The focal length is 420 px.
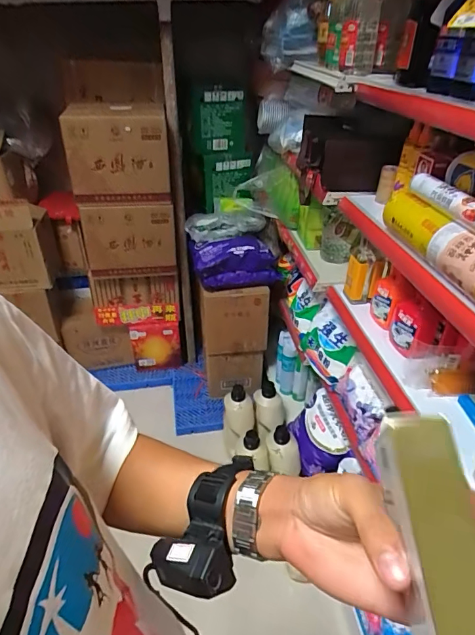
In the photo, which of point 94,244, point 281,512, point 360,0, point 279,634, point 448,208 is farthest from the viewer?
point 94,244

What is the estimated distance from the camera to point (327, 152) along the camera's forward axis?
3.725ft

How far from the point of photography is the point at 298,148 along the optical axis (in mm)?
1444

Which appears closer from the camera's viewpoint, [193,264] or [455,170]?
[455,170]

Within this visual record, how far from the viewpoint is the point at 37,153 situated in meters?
1.831

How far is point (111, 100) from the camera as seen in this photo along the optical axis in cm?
159.8

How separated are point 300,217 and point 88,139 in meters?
0.809

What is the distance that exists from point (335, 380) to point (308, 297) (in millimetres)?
357

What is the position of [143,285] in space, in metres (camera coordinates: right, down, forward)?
(-0.452, -0.155, 2.010)

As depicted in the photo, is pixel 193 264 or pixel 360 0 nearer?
pixel 360 0

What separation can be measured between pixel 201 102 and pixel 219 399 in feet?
4.454

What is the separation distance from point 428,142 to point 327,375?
2.602 ft

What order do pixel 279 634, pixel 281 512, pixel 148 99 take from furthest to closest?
pixel 148 99 → pixel 279 634 → pixel 281 512

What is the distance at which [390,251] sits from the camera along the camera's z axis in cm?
101.1

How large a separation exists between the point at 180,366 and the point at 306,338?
951 millimetres

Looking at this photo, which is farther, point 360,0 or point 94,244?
point 94,244

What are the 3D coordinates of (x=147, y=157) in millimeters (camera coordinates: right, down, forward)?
(-330, -588, 1537)

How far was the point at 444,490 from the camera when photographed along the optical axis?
6.92 inches

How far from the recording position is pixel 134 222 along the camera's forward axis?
1721 mm

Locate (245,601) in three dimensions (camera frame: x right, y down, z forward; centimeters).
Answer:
(2.8, 96.8, 144.9)

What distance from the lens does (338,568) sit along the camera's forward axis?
27.4 centimetres

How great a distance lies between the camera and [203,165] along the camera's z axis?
6.218ft

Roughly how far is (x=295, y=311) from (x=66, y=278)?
1.237m
